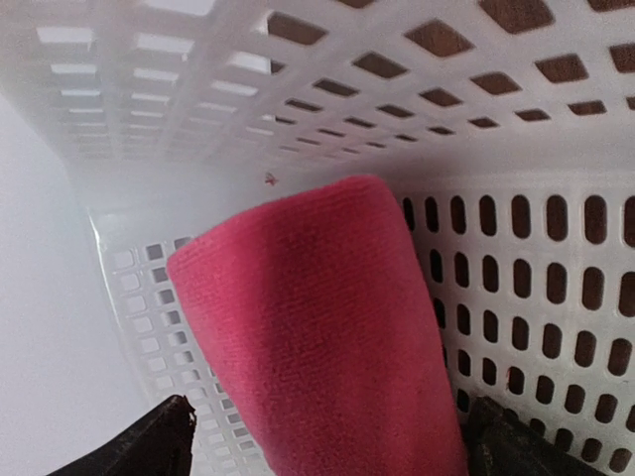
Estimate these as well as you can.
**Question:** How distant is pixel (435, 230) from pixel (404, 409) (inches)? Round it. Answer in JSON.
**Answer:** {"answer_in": 2}

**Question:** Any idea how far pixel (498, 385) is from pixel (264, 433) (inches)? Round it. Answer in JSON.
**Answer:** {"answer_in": 3}

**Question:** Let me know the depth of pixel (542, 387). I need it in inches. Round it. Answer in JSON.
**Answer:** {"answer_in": 3}

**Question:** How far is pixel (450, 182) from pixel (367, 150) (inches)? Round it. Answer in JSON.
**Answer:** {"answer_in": 1}

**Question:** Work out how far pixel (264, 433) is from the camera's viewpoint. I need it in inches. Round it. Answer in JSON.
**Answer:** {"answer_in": 3}

